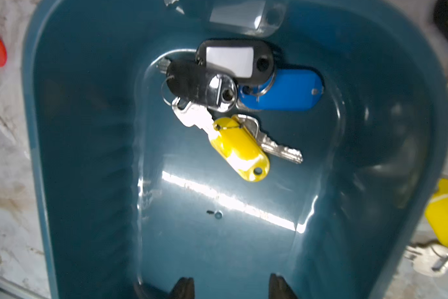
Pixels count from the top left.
1. What width must the gripper clear to close on the yellow-tagged key at pixel (233, 142) in centimeters?
2.2 centimeters
2. What would the yellow-tagged key at pixel (233, 142) measure tip to tip in centimeters?
4.8 centimeters
3. Find the depth of the blue tag at pixel (296, 90). (Unit: centimeters)
12.6 centimeters
4. Give the depth of the yellow-tagged key at pixel (233, 142) relative to the camera. (Unit: centimeters)
14.0 centimeters
